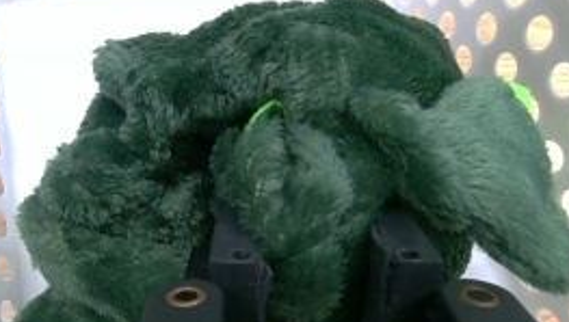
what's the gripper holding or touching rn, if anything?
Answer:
A fold of dark green plush fabric is between the gripper's jaws, though it's not clear they're closed on it.
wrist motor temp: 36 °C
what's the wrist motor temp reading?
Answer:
36 °C
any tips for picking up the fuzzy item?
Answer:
Pinch a thick fold and lift slowly.
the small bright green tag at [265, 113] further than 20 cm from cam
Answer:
nope
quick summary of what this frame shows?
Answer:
A black two-jaw gripper is up against a bunched-up fuzzy dark green item, with a pale perforated surface behind it.
